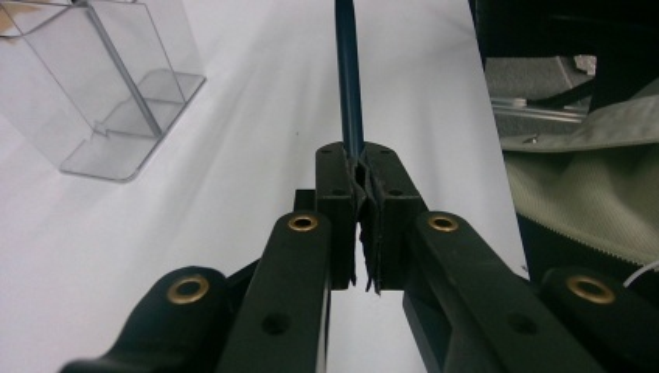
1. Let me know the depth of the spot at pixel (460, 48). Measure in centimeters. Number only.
32.5
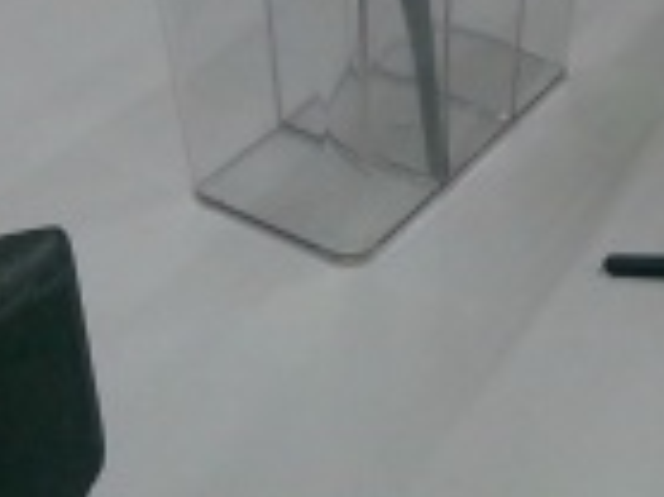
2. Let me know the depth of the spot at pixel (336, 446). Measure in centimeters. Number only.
23.3
